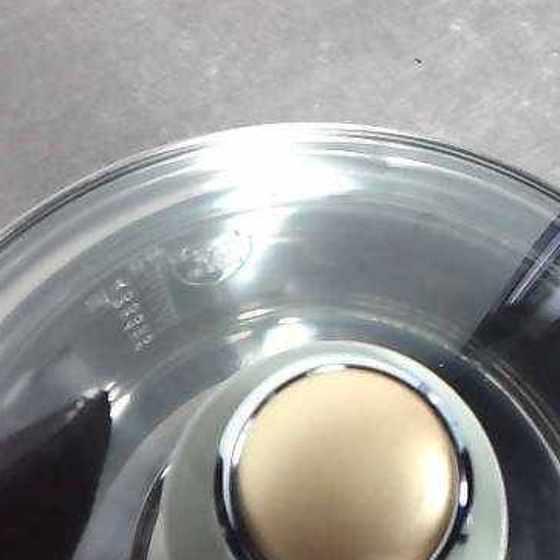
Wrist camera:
EE-frame delta to the knob @ (344, 484) (mm) = left: 1, down: 6, back: 14
